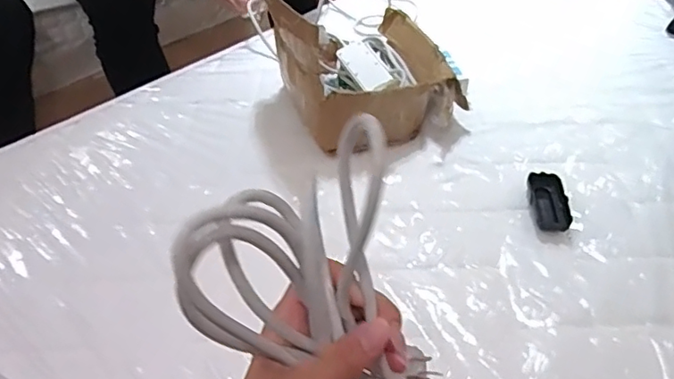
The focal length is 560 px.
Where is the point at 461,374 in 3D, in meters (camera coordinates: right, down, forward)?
(0.150, 0.220, 0.661)

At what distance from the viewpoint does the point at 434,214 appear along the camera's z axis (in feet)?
2.898

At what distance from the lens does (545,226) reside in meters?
0.819

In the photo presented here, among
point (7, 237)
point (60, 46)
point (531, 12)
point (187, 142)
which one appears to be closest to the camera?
point (7, 237)

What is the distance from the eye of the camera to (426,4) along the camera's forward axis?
129.9cm

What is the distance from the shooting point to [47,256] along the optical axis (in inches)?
33.95

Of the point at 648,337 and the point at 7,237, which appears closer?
the point at 648,337

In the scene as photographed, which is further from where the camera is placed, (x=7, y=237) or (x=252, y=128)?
(x=252, y=128)

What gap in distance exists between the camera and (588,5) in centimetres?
135.3

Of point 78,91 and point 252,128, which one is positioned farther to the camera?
point 78,91

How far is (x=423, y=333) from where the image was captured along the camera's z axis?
0.705 meters

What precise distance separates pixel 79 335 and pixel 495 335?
0.520 meters

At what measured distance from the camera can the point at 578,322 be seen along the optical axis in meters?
0.702

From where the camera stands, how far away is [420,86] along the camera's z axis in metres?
0.922

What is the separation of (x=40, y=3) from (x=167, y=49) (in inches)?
15.19

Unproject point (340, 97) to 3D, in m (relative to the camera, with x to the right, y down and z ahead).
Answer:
(0.006, -0.145, 0.888)

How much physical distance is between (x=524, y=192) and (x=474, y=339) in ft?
0.928

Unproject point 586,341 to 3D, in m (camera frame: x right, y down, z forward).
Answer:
(0.308, 0.187, 0.678)

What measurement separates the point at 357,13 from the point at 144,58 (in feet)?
1.933

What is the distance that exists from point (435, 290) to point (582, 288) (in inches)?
7.79

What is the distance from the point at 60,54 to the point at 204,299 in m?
1.459

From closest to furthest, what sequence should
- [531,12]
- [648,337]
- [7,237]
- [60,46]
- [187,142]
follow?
[648,337] → [7,237] → [187,142] → [531,12] → [60,46]

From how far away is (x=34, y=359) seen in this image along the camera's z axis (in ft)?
2.257
